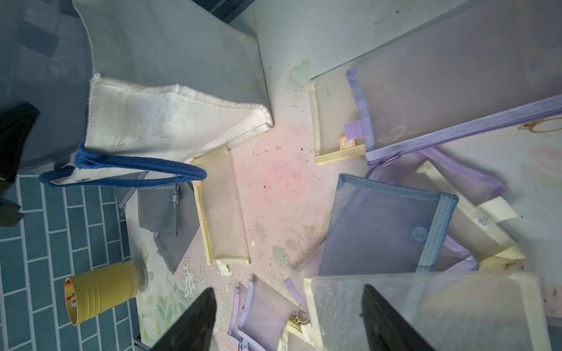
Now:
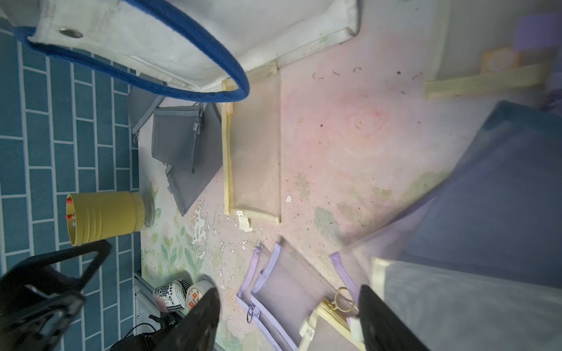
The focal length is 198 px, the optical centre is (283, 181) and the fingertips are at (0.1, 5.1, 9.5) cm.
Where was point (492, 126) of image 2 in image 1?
[341, 187]
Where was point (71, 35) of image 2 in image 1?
[82, 180]
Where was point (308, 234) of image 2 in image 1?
[271, 268]
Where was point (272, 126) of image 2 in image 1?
[232, 190]
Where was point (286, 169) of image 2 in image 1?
[247, 221]
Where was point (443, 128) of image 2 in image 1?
[332, 182]
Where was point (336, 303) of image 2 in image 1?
[298, 317]
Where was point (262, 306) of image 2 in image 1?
[248, 337]
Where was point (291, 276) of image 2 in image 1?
[265, 305]
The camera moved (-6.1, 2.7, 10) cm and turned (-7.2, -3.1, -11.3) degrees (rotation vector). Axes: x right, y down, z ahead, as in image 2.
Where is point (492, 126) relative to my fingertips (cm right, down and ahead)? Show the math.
Match in image 1: (341, 187)
Lens distortion: small
With the camera's turn undone = (341, 187) rotated by (7.2, 3.1, 11.3) degrees = (353, 175)
Shift in x = 353 − 492 = -139 px
Pixels from centre = 353 − 283 = 70 px
Depth = (focal length × move right − pixels from centre × move ahead) / shift = (198 × (-6.1) − 70 × 10) / (-139) = (-1207.8 − 700) / (-139) = -1907.8 / (-139) = 13.7 cm
Right of the camera ≈ 14.5 cm
Down from the camera ≈ -3.6 cm
From the fingertips = (right, down, depth) − fingertips = (14.5, -3.6, 13.7) − (0.1, 5.1, 9.5) = (14.4, -8.7, 4.2) cm
Between the fingers? no
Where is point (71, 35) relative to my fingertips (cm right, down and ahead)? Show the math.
Match in image 1: (82, 180)
Lens distortion: small, but non-square pixels can throw off triangulation
Depth by eye ≈ 17.4 cm
Right of the camera ≈ -18.7 cm
Down from the camera ≈ -12.0 cm
From the fingertips = (right, down, depth) − fingertips = (-18.7, -12.0, 17.4) − (0.1, 5.1, 9.5) = (-18.8, -17.1, 7.9) cm
Between the fingers? no
